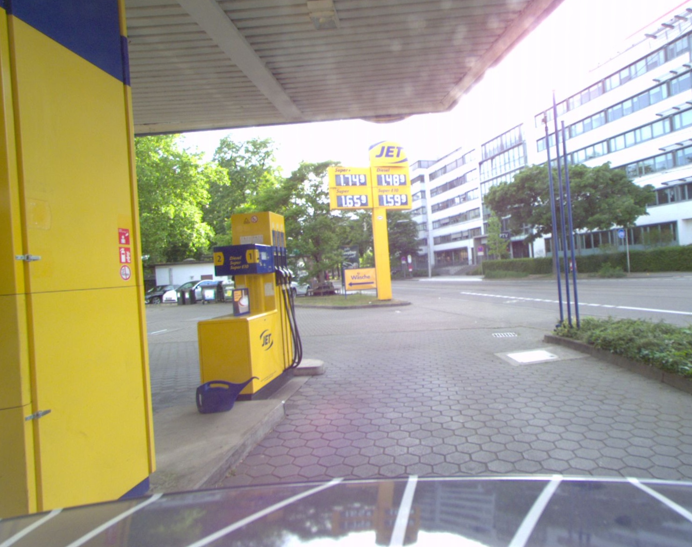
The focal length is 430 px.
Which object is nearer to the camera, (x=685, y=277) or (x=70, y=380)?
(x=70, y=380)

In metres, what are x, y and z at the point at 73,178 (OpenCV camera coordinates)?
(-1.46, -0.53, 2.63)

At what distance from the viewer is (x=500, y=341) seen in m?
9.46

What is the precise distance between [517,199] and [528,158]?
2408 cm

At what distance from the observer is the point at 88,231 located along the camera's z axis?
2709 mm

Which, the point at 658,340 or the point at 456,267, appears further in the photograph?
the point at 456,267

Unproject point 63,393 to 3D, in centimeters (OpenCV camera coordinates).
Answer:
(-140, 61, 246)

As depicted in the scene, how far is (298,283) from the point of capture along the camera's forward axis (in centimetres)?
3098

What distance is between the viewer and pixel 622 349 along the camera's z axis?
558cm

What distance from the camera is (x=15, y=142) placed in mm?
2301

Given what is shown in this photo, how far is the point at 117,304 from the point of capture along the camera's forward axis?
2.88 m

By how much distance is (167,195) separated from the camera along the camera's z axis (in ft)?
125

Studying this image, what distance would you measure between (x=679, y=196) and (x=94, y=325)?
142 feet

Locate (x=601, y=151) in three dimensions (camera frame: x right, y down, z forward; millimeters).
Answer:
(26860, -12758, 40519)

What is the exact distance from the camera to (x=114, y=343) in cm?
282

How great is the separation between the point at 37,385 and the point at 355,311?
16808 millimetres

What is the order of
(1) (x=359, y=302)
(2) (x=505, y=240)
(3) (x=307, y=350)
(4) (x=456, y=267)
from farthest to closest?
1. (4) (x=456, y=267)
2. (2) (x=505, y=240)
3. (1) (x=359, y=302)
4. (3) (x=307, y=350)

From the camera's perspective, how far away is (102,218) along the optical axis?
111 inches

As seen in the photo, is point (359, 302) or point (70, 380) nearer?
point (70, 380)

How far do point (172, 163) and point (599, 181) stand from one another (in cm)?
3429

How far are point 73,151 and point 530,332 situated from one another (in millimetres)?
9949

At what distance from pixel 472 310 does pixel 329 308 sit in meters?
6.76

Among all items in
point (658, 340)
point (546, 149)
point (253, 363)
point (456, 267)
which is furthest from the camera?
point (456, 267)
